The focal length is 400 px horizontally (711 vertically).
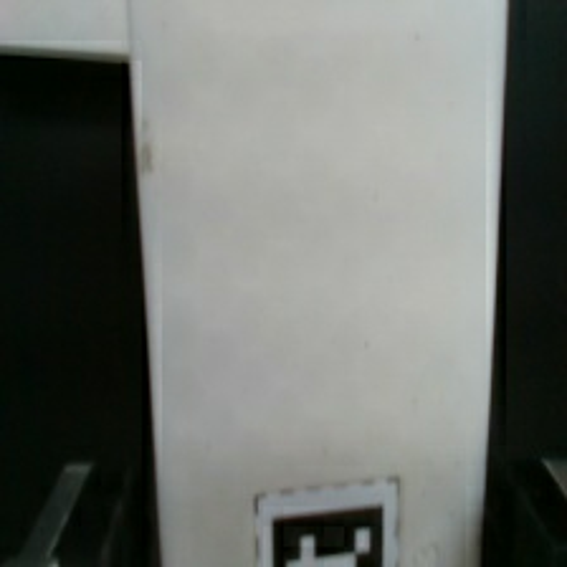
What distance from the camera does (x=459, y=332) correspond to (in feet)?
0.209

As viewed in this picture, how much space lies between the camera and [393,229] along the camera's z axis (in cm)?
6.0

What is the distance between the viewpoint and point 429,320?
63 millimetres

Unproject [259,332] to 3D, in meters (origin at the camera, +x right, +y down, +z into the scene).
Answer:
(-0.004, 0.005, 0.061)

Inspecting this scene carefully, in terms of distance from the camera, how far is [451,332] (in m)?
0.064

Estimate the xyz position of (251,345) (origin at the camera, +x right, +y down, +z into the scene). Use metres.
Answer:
(-0.005, 0.006, 0.061)

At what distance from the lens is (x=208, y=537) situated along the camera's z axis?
0.207 ft

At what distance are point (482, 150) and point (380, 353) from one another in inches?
0.91

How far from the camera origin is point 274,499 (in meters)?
0.062

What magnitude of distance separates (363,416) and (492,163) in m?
0.030

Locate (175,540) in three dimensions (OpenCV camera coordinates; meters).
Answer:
(-0.017, 0.023, 0.062)

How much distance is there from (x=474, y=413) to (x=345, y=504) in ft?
0.075

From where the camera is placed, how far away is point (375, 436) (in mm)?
63

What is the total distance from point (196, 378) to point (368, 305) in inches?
1.05

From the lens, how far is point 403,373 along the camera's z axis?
0.207 ft

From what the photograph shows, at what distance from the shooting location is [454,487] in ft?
0.221
